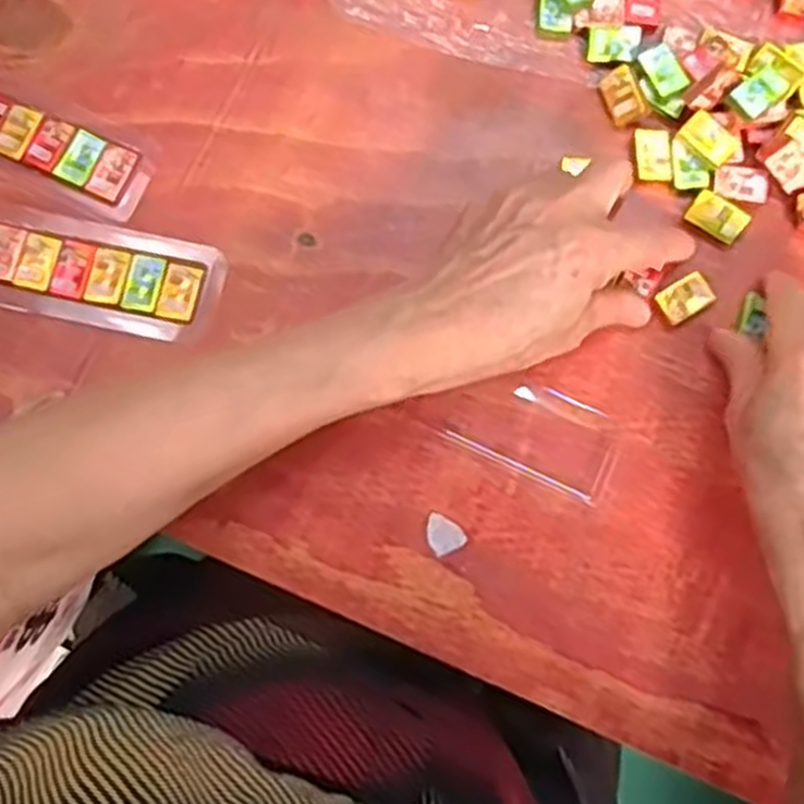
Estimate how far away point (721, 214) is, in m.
0.407
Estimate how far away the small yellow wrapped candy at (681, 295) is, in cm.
40.5
